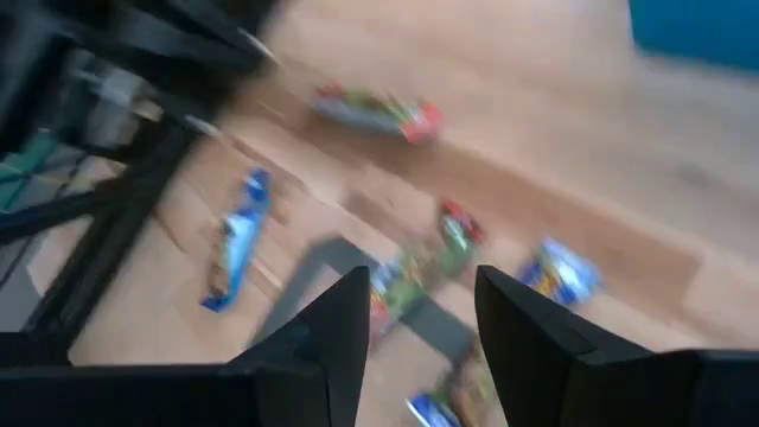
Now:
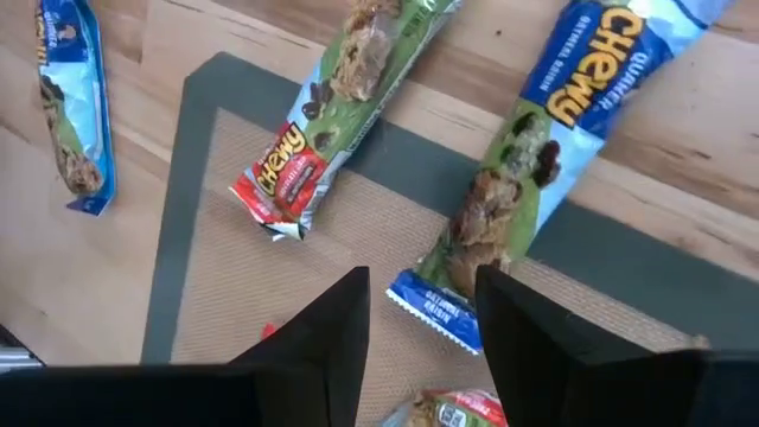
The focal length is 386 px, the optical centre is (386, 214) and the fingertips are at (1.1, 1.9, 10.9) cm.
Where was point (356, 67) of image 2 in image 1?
[420, 268]
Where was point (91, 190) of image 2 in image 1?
[223, 294]
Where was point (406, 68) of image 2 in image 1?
[447, 273]
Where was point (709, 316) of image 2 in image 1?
out of view
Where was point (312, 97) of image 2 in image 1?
[391, 276]
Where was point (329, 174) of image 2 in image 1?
[388, 325]
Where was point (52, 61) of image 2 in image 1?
[234, 214]
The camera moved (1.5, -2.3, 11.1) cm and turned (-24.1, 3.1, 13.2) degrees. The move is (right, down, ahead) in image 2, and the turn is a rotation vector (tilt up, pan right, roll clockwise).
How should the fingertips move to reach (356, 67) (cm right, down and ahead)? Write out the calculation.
In image 1: (420, 268)
Lens distortion: small
With the camera's turn undone = (420, 268) rotated by (24.1, -3.1, -13.2) degrees = (392, 97)
Disparity in x = 392 - 356 = 36 px
Pixels from centre = 392 - 386 = 6 px
Depth = (focal length · move right - pixels from centre · move ahead) / disparity = (386 · 1.5 - 6 · 11.1) / 36 = (579 - 66.6) / 36 = 512.4 / 36 = 14.2 cm
Right of the camera = (x - centre x) · depth / focal length = (356 - 386) · 14.2 / 386 = -1.1 cm
Down from the camera = (y - centre y) · depth / focal length = (67 - 214) · 14.2 / 386 = -5.4 cm
Offset = (right, down, depth) - fingertips = (-1.1, -5.4, 14.2) - (1.1, 1.9, 10.9) = (-2.2, -7.3, 3.3) cm
Between the fingers? no
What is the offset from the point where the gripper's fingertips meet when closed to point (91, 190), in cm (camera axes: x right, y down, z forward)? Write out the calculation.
In image 1: (223, 294)
Lens distortion: small
With the camera's turn undone = (223, 294) rotated by (24.1, -3.1, -13.2) degrees = (205, 169)
Disparity in x = 205 - 91 = 114 px
Pixels from centre = 205 - 386 = -181 px
Depth = (focal length · move right - pixels from centre · move ahead) / disparity = (386 · 1.5 - (-181) · 11.1) / 114 = (579 - (-2009.1)) / 114 = 2588.1 / 114 = 22.7 cm
Right of the camera ≈ -17.6 cm
Down from the camera ≈ -1.5 cm
Offset = (right, down, depth) - fingertips = (-17.6, -1.5, 22.7) - (1.1, 1.9, 10.9) = (-18.7, -3.4, 11.8) cm
Between the fingers? no
